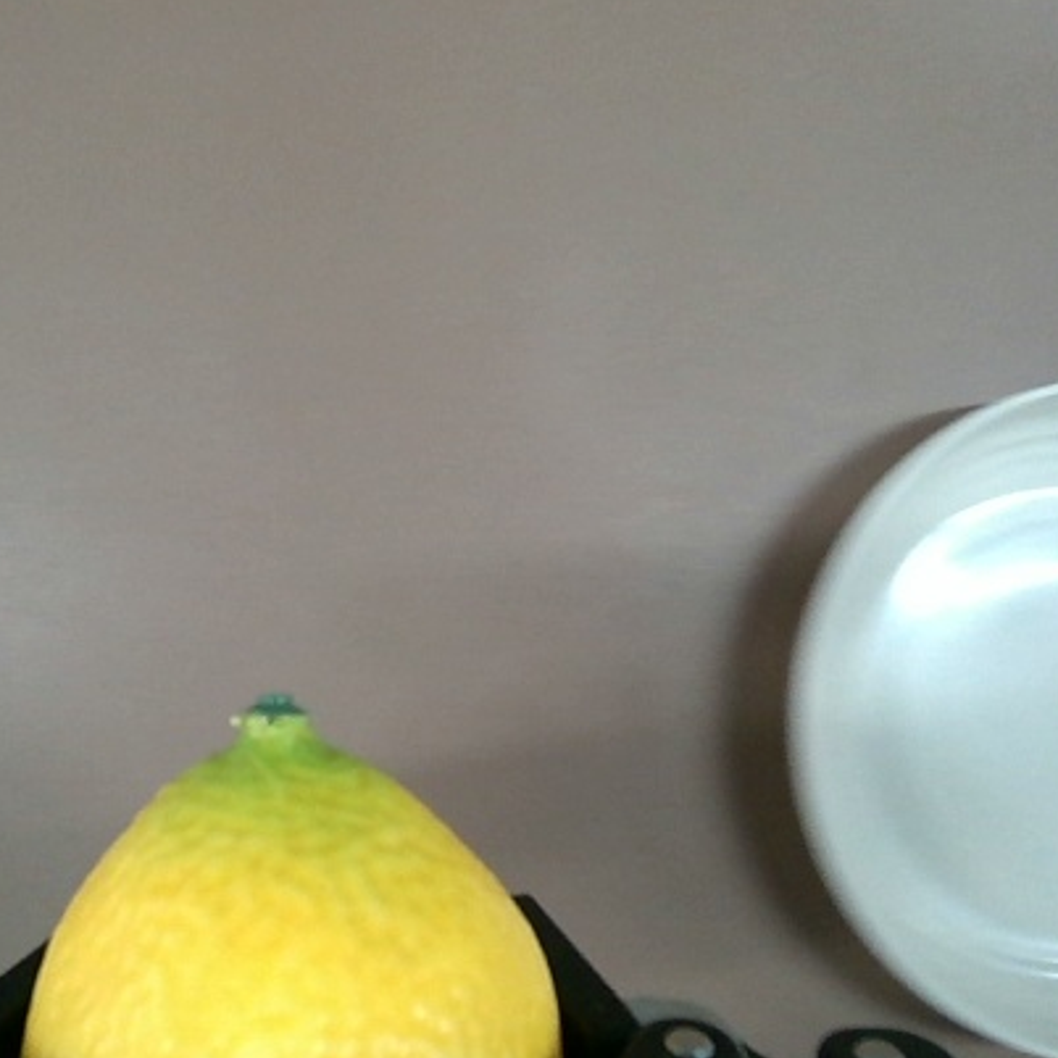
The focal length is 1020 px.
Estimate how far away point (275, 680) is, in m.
0.295
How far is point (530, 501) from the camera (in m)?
0.301
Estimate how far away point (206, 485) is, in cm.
29.5
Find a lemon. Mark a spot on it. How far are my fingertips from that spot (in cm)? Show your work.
Where the fingertips would meet: pixel (323, 955), depth ≈ 16.4 cm
Lemon: pixel (293, 993), depth ≈ 9.3 cm
Forward = object depth - fingertip depth = 9.3 - 16.4 = -7.1 cm
Right of the fingertips ≈ 0.2 cm
Down from the fingertips ≈ -2.4 cm
Total distance = √(forward² + right² + down²) = √((-7.1)² + 0.2² + (-2.4)²) = 7.5 cm
